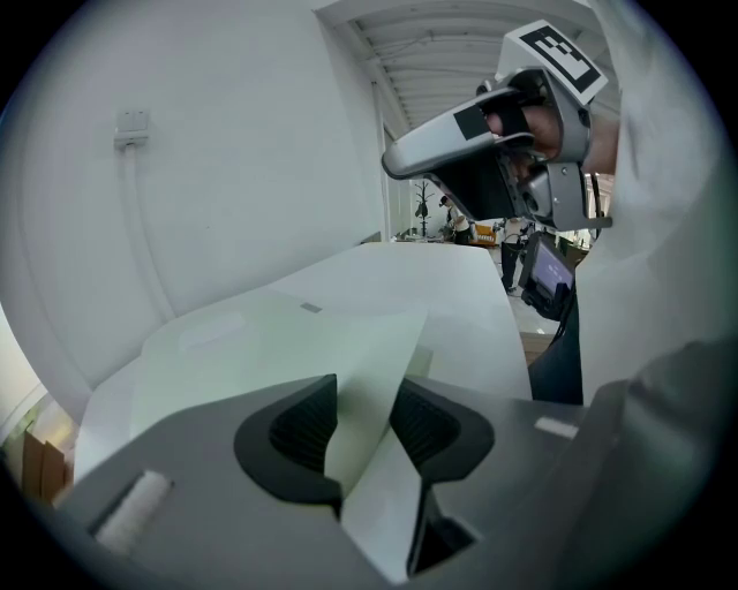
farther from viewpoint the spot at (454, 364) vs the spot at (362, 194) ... the spot at (362, 194)
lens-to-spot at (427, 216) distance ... 3971 millimeters
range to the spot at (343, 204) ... 1016 millimeters
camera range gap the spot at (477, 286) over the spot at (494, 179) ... 263 millimeters
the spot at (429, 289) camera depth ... 385 millimeters
